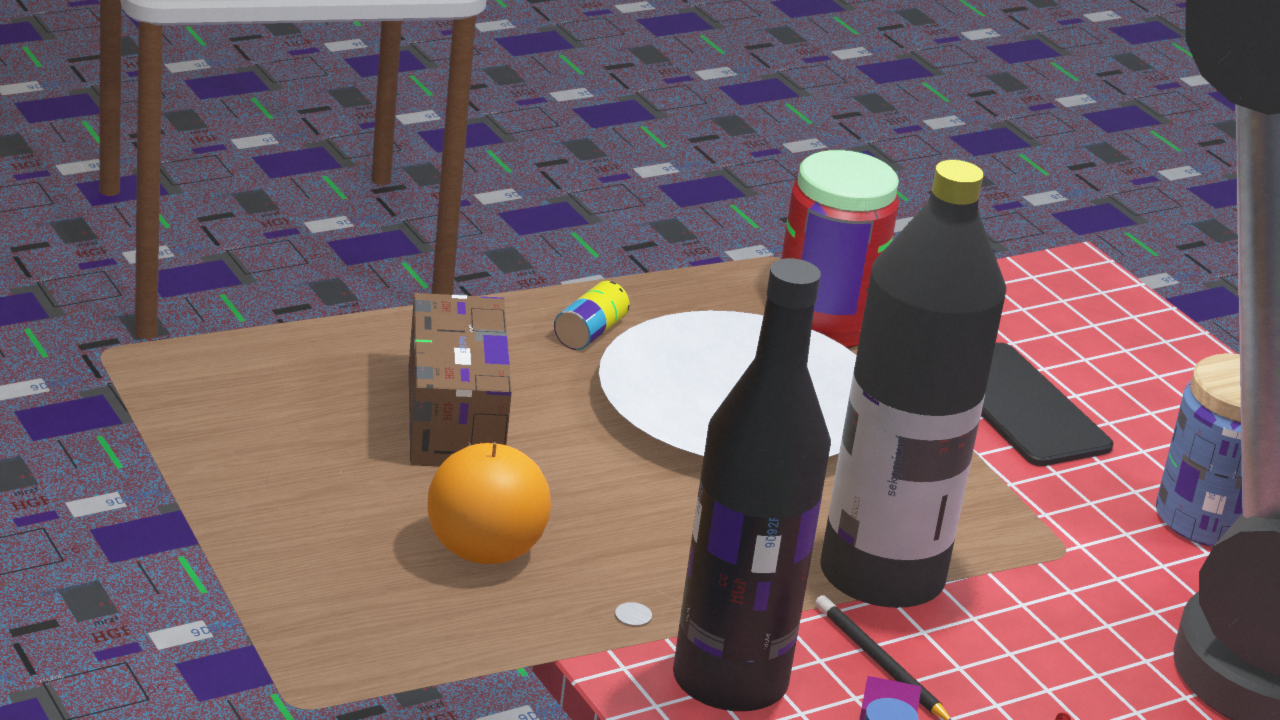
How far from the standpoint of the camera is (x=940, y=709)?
5.588 feet

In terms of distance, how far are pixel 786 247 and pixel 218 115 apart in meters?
1.976

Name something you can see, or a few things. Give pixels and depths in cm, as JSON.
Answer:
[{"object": "jar", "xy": [841, 233], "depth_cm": 203.2}, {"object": "bottle", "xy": [756, 513], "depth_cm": 161.3}]

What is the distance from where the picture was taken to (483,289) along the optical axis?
354.0cm

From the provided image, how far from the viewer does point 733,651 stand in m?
1.667

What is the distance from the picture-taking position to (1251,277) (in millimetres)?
1643

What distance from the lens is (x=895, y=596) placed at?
1.801 metres

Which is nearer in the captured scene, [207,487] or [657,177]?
[207,487]

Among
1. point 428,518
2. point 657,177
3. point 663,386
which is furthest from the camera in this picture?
point 657,177

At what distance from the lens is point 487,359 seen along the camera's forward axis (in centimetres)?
189.6

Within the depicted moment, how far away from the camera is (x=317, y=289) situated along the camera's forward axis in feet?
11.460

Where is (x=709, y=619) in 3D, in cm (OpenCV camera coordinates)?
(4.3, 16.2, 166.3)

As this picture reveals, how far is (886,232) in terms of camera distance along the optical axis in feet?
6.721

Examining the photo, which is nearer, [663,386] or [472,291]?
[663,386]

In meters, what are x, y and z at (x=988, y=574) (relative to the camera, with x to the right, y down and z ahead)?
(0.243, 0.149, 1.852)

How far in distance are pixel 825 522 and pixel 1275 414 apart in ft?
1.165

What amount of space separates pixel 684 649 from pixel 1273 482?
1.271 feet

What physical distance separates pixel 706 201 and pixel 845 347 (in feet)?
5.856
